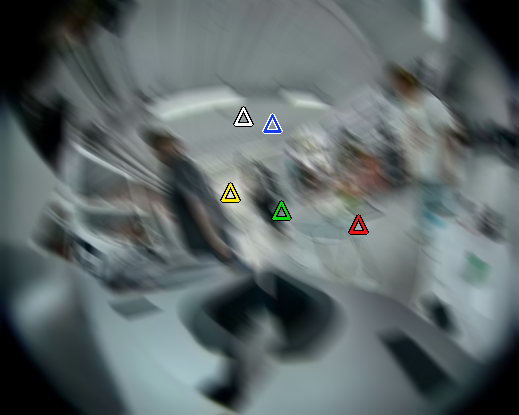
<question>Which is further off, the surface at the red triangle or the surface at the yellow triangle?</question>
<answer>the surface at the yellow triangle</answer>
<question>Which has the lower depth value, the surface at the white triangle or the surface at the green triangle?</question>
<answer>the surface at the white triangle</answer>
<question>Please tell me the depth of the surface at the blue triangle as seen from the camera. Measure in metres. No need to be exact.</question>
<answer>~3.3 m</answer>
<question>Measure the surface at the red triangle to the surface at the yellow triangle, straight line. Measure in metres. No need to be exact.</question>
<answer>~4.8 m</answer>
